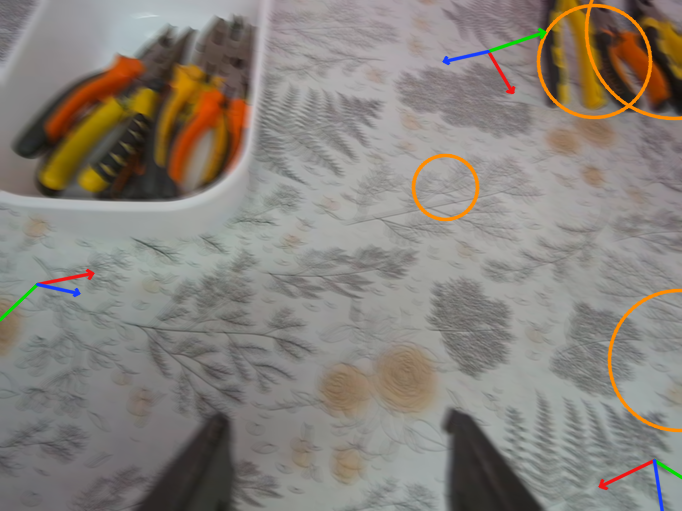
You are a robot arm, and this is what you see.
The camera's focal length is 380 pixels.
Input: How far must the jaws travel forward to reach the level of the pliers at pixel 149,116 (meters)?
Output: 0.201 metres in the pointing direction.
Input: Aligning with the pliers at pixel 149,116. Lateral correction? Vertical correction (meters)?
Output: Move 0.139 metres left and 0.024 metres up.
